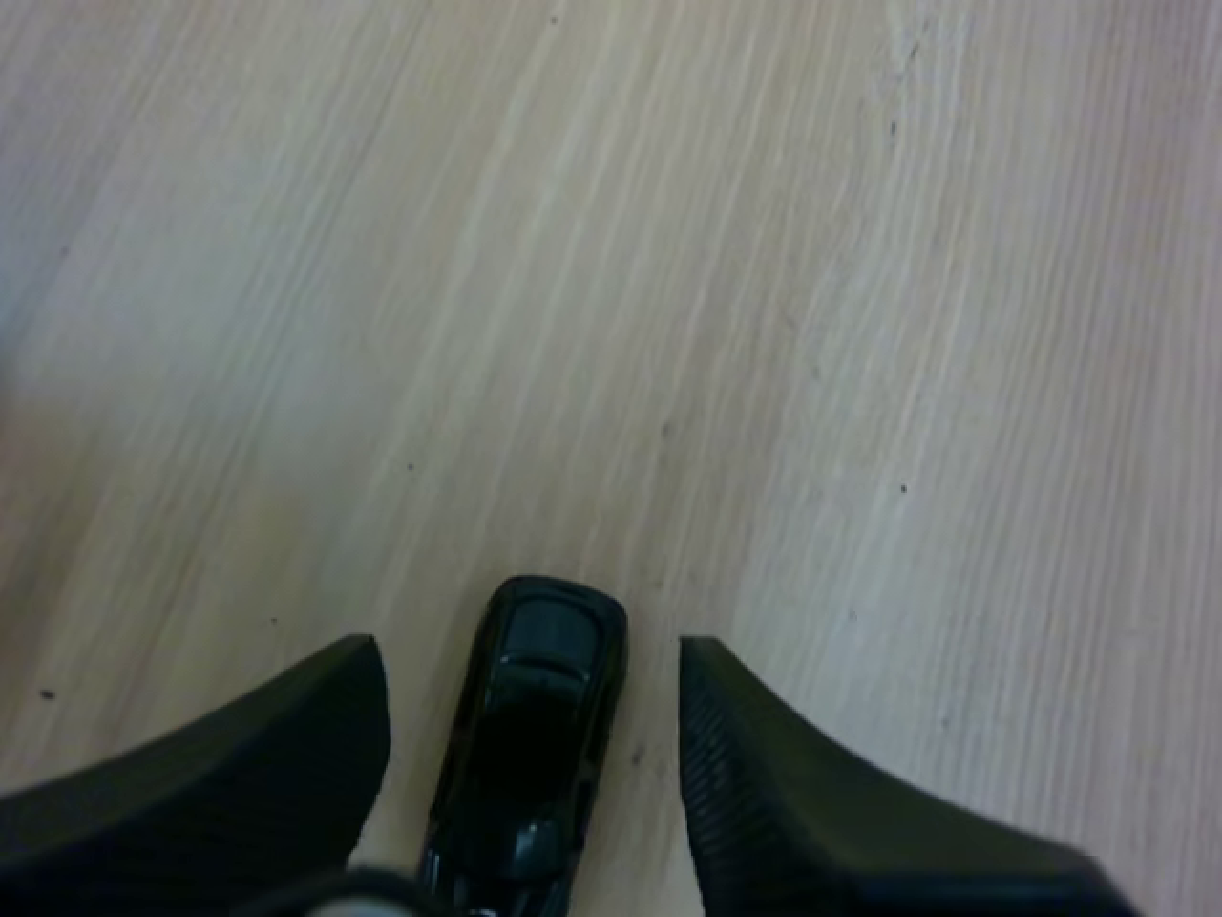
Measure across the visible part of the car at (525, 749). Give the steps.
Physical size: about 2.7 cm
Edges: (451, 731), (600, 768)
Size in pixels = sqrt((600 - 451)^2 + (768 - 731)^2) = 154 px
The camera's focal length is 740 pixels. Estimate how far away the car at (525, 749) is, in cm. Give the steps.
Depth = focal length * physical size / size in pixels = 740 * 2.7 / 154 = 13.0 cm
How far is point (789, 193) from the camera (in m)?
0.171
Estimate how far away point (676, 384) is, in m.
0.161
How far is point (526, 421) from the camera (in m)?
0.157
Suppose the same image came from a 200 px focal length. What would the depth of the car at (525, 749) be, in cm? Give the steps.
Depth = focal length * physical size / size in pixels = 200 * 2.7 / 154 = 3.5 cm
